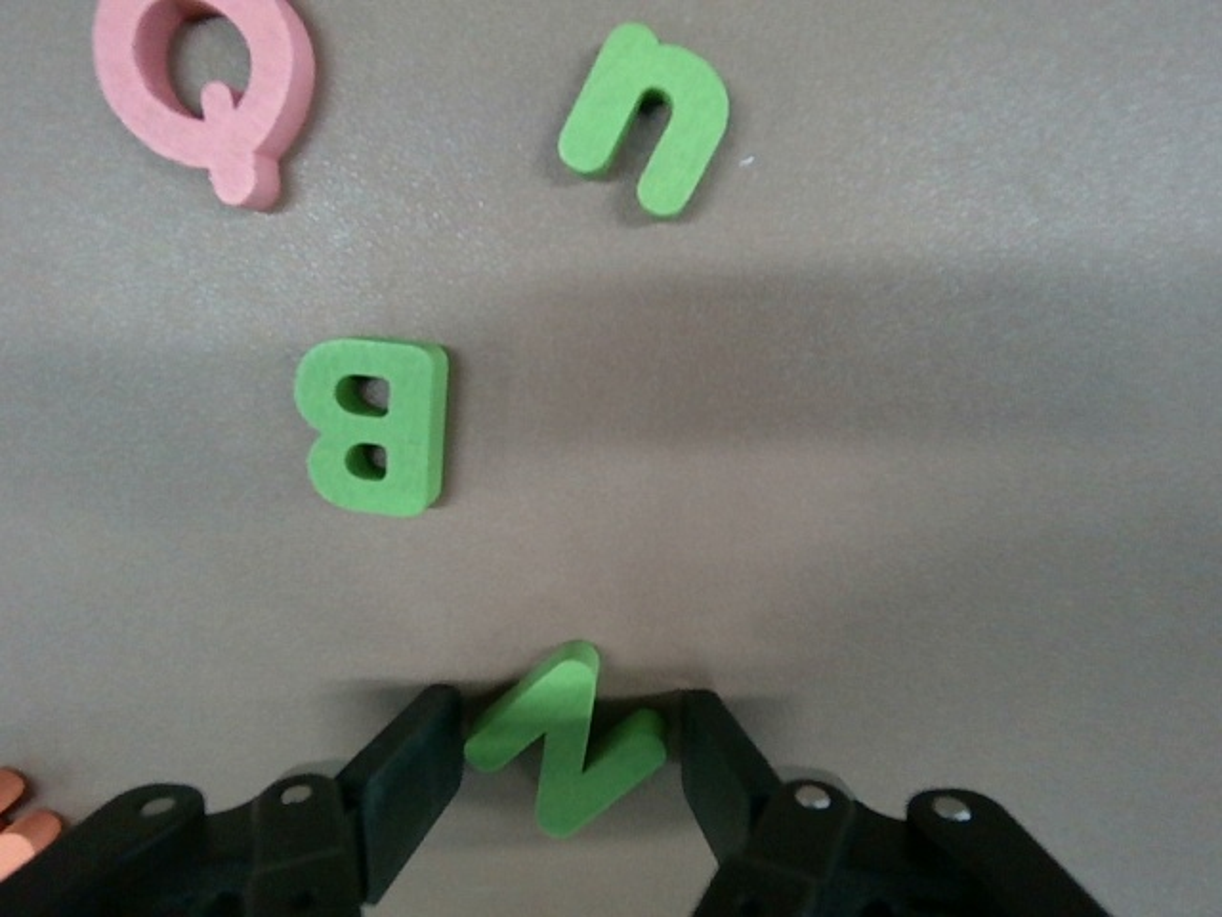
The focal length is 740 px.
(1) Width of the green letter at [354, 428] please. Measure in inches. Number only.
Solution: 0.9
